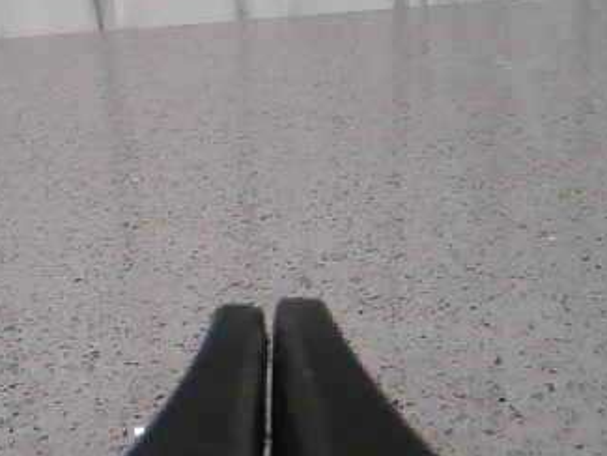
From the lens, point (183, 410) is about 9 centimetres away.
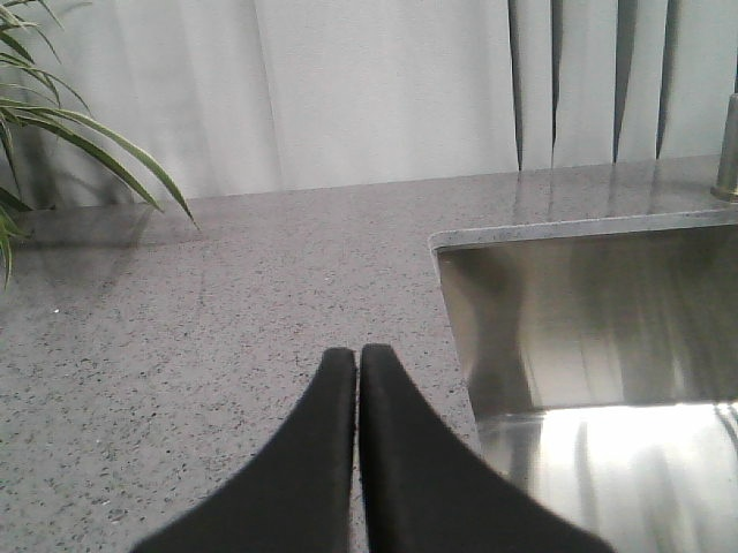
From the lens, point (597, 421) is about 56 centimetres away.
